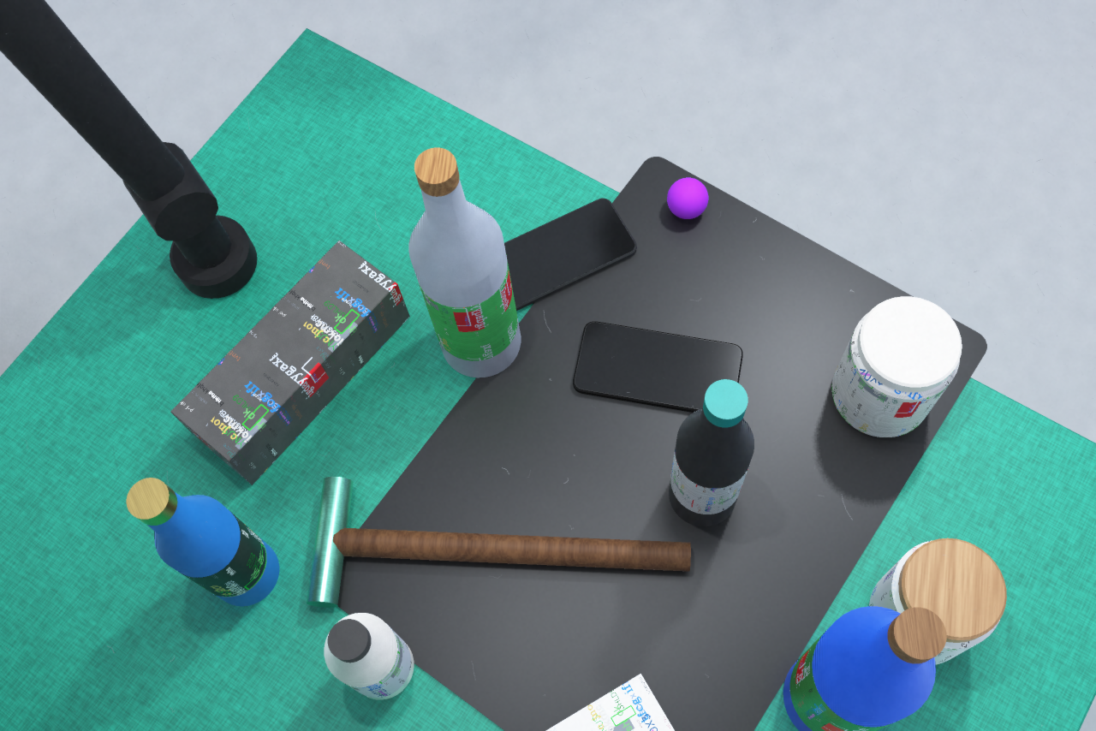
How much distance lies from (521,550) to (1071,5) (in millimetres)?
1707

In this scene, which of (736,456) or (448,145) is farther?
(448,145)

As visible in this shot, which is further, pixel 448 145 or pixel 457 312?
pixel 448 145

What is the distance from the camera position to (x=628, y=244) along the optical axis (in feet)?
3.62

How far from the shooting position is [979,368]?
183.6 cm

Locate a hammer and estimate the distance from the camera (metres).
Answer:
(464, 547), 0.979 metres

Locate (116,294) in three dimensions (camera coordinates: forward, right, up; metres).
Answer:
(1.124, -0.425, 0.070)

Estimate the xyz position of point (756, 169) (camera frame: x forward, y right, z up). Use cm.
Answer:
(200.2, 36.5, 34.2)

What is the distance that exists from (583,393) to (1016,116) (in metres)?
1.33

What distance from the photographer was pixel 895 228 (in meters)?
1.94

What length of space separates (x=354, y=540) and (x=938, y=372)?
0.51 m

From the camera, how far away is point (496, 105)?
208.3cm

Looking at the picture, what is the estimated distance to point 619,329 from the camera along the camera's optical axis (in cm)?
106.9

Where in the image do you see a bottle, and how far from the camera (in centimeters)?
(368, 656), 85.7 centimeters

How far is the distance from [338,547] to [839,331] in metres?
0.50

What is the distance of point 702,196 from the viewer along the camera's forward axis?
1091mm

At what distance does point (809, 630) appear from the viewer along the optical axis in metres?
0.96

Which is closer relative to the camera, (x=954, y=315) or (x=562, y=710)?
(x=562, y=710)

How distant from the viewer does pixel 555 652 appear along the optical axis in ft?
3.17
